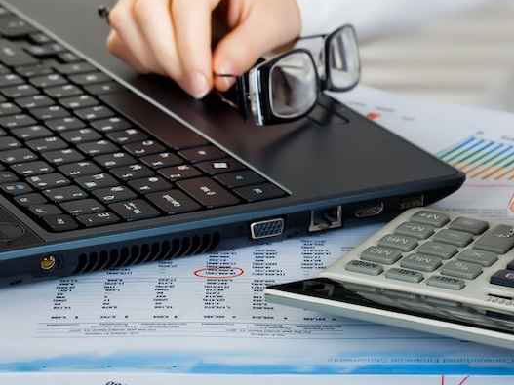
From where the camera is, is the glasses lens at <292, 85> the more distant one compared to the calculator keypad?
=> yes
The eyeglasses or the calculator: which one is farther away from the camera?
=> the eyeglasses
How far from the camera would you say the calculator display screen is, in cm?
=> 73.4 centimetres
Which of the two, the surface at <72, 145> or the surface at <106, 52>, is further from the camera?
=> the surface at <106, 52>
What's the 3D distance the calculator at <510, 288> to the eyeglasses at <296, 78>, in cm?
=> 23.0 centimetres
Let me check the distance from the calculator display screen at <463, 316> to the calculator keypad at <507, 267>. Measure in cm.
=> 5.5 centimetres
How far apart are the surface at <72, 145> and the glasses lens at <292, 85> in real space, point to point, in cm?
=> 12.4 centimetres
